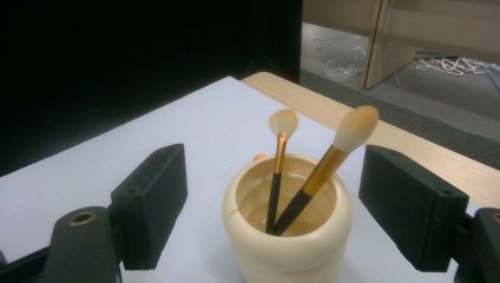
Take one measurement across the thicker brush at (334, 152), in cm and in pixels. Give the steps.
Physical size ≈ 12.9 cm
Edge pixels: (274, 225), (373, 107)
Size in the image = √((373 − 274)² + (225 − 107)²) = 154 px
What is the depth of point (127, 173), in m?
0.378
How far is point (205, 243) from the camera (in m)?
0.280
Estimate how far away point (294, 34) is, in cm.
141.5
